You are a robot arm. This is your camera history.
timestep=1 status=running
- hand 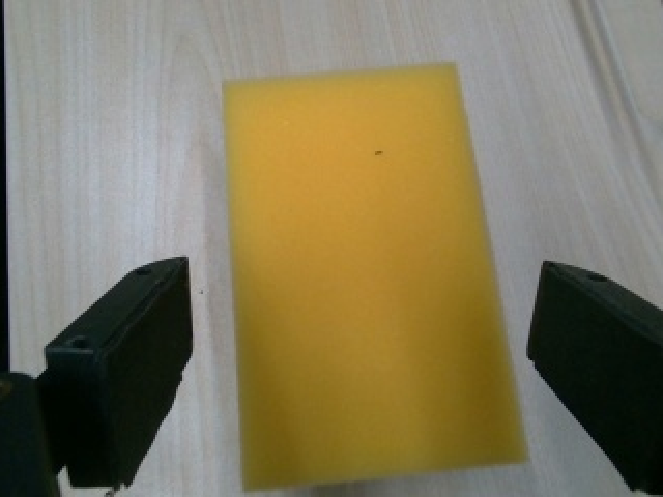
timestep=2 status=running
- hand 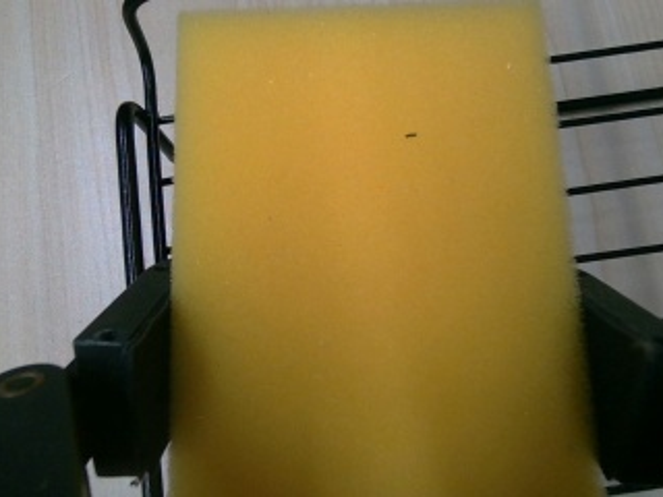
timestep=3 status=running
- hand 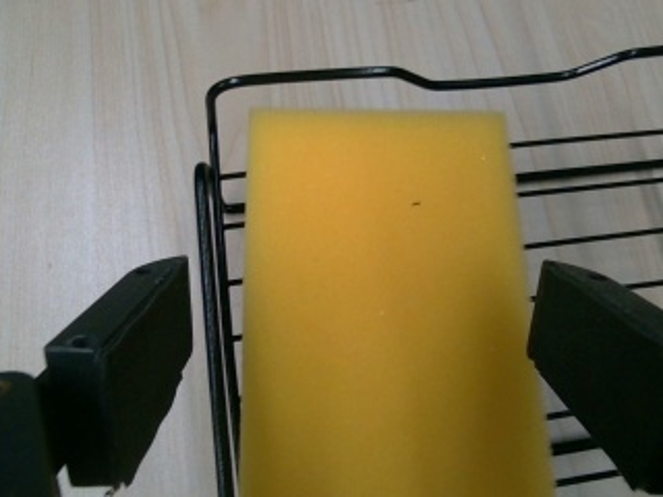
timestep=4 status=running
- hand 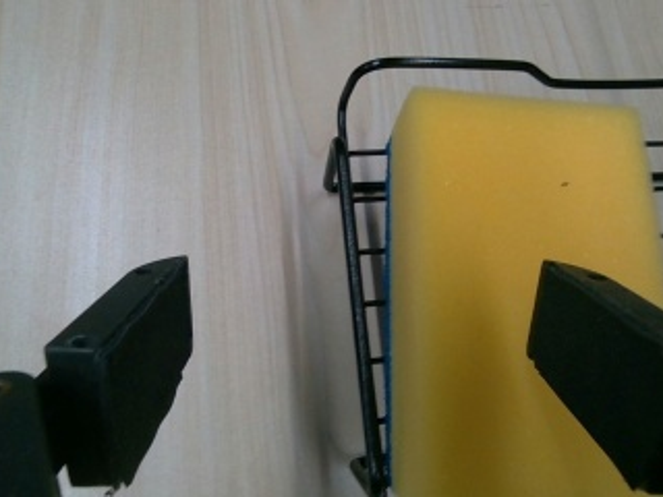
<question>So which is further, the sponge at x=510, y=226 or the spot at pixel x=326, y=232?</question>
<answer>The spot at pixel x=326, y=232.</answer>
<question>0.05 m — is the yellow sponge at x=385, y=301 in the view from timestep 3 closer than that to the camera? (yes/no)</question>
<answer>No.</answer>
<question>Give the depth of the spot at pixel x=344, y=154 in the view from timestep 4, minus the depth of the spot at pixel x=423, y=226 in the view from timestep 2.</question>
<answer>0.071 m.</answer>
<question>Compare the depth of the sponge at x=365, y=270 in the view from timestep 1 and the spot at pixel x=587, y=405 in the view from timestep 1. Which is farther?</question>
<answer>The sponge at x=365, y=270 in the view from timestep 1.</answer>
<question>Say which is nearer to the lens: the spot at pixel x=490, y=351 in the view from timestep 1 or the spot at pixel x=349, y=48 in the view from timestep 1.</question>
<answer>The spot at pixel x=490, y=351 in the view from timestep 1.</answer>
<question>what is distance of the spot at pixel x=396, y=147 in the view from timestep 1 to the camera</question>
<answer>0.125 m.</answer>
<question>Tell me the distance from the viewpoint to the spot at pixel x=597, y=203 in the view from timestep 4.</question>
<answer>0.130 m.</answer>
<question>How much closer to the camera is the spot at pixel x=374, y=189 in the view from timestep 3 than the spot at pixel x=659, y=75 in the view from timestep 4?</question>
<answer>0.107 m.</answer>
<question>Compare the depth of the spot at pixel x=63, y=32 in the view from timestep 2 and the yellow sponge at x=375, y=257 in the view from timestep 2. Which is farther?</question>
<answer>The spot at pixel x=63, y=32 in the view from timestep 2.</answer>
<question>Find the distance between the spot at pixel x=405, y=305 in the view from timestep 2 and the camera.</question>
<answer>0.075 m.</answer>
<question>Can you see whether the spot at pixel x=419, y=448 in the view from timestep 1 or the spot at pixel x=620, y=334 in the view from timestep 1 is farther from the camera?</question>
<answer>The spot at pixel x=419, y=448 in the view from timestep 1.</answer>
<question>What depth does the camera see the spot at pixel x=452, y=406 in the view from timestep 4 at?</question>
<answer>0.110 m.</answer>
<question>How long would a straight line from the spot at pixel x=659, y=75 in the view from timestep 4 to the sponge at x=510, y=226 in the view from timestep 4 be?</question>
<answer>0.168 m.</answer>
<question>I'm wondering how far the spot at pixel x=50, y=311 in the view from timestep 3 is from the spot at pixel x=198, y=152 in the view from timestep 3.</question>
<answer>0.082 m.</answer>
